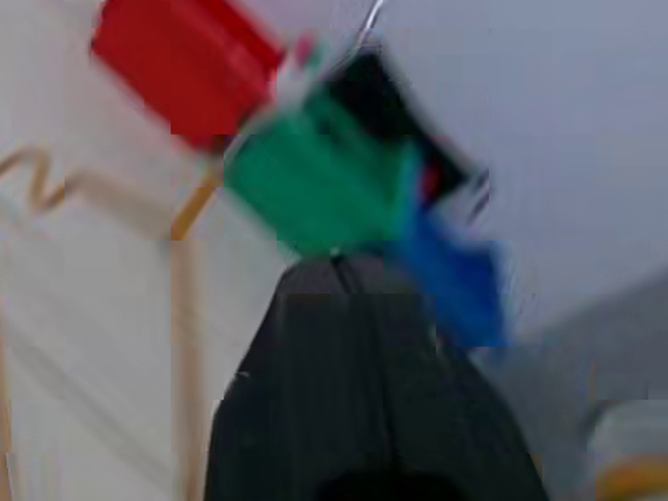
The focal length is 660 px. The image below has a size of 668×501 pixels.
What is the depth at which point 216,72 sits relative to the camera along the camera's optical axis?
399 millimetres

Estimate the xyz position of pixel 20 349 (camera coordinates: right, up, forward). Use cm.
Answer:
(-13.0, -4.1, 26.2)

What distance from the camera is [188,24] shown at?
38.2cm

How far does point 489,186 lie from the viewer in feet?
2.035

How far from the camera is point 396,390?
0.210 feet

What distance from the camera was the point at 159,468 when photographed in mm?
292

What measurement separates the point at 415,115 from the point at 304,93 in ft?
0.535

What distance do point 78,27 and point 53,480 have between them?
0.293 metres

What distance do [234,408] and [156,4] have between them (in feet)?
1.195

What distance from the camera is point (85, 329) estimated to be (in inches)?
11.63

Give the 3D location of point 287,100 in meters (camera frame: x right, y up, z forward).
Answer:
(-0.030, 0.097, 0.418)

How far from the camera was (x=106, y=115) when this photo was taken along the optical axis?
1.285 feet

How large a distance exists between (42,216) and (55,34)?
0.489 feet

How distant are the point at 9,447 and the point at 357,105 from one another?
0.418 m

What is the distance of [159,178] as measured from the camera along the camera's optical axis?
15.83 inches

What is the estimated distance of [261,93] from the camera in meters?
0.403

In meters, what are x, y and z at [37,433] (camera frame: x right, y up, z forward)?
(-0.117, -0.073, 0.251)

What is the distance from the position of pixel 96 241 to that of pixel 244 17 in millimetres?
259
